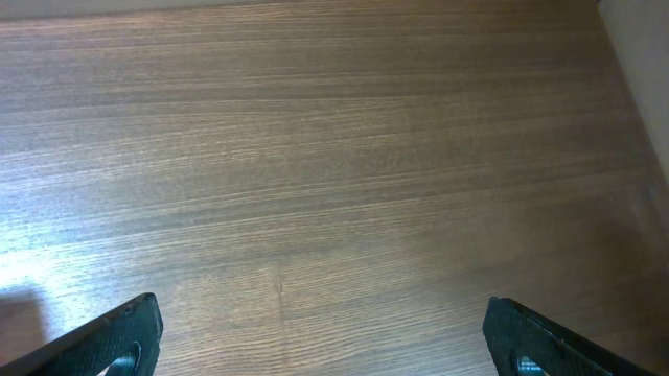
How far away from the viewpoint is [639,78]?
437 mm

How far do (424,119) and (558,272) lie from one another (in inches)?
8.80

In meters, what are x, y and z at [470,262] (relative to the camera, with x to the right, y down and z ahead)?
(0.147, 0.080, 0.356)

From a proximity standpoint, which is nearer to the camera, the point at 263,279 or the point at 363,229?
the point at 263,279

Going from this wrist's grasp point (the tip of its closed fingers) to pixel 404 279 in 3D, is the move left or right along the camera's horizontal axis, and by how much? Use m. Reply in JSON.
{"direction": "right", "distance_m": 0.073}

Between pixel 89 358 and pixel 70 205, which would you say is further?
pixel 70 205

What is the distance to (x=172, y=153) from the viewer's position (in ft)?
1.093

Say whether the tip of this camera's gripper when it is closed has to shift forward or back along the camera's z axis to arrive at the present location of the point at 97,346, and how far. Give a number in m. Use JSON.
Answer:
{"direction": "back", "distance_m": 0.027}

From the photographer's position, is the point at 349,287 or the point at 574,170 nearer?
the point at 349,287

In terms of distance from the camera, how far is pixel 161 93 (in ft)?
1.131

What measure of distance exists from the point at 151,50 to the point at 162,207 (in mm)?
168

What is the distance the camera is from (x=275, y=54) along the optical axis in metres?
0.374

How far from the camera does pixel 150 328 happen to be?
0.290 ft

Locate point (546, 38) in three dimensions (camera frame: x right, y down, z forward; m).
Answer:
(0.282, -0.196, 0.441)

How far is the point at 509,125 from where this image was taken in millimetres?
401

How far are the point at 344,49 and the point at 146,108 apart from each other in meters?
0.221

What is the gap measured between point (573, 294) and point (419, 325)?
181 mm

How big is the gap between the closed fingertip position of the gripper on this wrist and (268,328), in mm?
244

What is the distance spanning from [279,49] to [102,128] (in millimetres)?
197

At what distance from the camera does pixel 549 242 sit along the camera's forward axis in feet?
1.231

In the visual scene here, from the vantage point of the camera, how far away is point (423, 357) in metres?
0.327

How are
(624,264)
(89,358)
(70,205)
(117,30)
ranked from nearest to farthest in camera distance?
(89,358) → (70,205) → (117,30) → (624,264)

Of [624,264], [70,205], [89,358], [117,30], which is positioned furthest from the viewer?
[624,264]

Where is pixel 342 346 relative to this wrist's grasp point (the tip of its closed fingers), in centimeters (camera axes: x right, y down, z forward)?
(1.1, 11.5, 22.3)

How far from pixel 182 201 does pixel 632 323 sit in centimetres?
49.6

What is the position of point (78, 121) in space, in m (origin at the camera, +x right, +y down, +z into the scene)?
(-0.245, -0.064, 0.326)

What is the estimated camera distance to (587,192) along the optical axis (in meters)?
0.398
